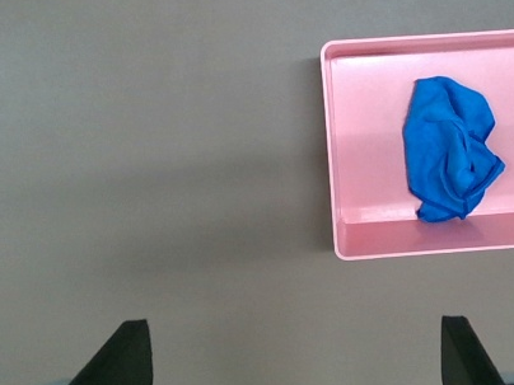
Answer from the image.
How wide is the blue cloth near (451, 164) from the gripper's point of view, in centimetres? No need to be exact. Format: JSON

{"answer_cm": 9}

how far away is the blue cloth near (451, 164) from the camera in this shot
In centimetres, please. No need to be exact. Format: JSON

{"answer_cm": 58}

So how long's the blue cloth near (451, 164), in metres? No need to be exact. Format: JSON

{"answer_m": 0.17}

